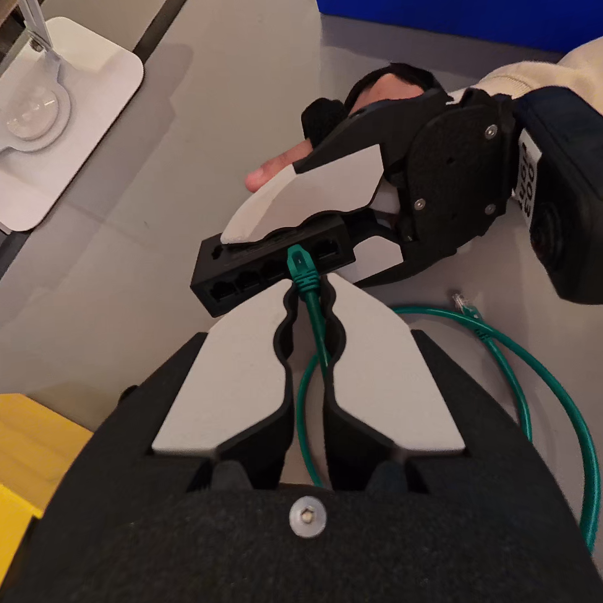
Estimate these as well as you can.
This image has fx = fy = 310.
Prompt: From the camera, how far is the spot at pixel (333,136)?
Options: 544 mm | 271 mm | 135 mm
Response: 135 mm

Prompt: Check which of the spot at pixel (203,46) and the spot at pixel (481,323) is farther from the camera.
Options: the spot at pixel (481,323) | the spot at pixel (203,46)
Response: the spot at pixel (203,46)

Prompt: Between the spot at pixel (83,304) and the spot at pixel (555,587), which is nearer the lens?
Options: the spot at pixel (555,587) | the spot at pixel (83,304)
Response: the spot at pixel (555,587)

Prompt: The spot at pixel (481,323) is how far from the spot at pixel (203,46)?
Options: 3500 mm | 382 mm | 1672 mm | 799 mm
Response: 382 mm

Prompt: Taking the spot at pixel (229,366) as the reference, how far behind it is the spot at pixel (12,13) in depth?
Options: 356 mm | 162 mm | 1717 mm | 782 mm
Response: 356 mm

